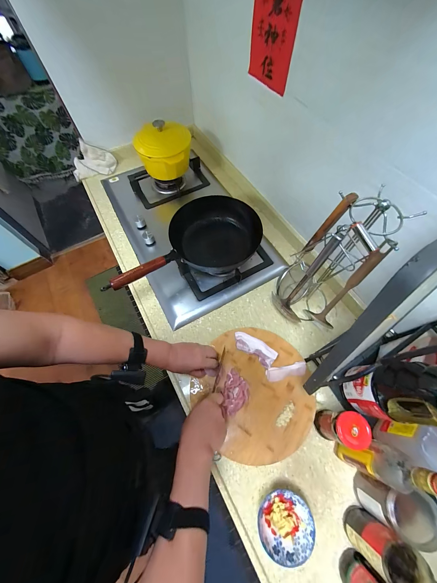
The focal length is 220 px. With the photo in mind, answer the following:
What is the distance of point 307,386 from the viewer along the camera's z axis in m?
0.461

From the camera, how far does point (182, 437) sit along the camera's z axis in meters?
0.410

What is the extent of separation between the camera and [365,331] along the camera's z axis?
11.01 inches

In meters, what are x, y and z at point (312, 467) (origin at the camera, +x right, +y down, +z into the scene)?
(0.223, 0.416, 0.519)

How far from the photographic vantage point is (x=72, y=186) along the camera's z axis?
1.851 metres

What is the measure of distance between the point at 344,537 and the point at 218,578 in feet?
3.451

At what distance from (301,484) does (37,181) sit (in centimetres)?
240.9

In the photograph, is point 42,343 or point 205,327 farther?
point 205,327

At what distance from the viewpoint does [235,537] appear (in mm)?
1073

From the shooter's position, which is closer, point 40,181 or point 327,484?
point 327,484

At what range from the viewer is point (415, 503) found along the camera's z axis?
17.68 inches

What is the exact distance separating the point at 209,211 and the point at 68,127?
1600mm

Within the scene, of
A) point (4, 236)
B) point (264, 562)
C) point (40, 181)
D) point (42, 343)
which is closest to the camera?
point (42, 343)

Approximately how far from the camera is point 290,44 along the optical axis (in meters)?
0.485

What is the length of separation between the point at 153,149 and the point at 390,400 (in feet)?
3.038

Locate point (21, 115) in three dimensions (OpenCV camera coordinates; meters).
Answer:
(-1.264, -1.128, 1.405)

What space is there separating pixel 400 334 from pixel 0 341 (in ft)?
2.579

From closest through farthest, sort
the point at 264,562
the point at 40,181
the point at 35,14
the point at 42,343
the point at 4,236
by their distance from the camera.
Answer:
the point at 42,343 < the point at 264,562 < the point at 35,14 < the point at 4,236 < the point at 40,181

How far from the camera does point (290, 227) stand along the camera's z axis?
780 millimetres

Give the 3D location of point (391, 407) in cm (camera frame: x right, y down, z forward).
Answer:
(33.2, 22.2, 42.2)

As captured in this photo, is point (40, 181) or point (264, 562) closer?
point (264, 562)

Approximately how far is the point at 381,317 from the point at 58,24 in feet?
3.215

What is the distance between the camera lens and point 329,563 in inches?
17.73
